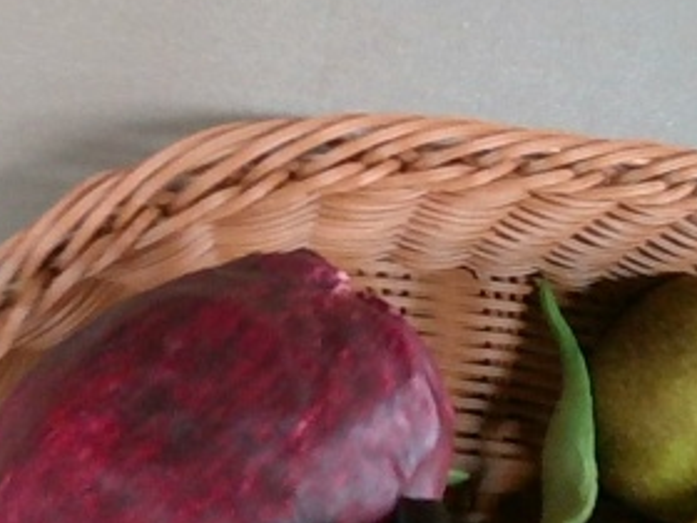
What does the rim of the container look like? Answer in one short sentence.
The rim is made of tan strands woven in a twisted, braided pattern.
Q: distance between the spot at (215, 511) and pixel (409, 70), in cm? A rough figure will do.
18 cm
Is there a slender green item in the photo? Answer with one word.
Yes
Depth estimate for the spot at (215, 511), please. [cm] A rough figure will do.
13 cm
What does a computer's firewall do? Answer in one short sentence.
A firewall filters network traffic to block unwanted connections.
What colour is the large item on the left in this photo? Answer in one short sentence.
It is a dark reddish purple.
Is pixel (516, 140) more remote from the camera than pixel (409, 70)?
No
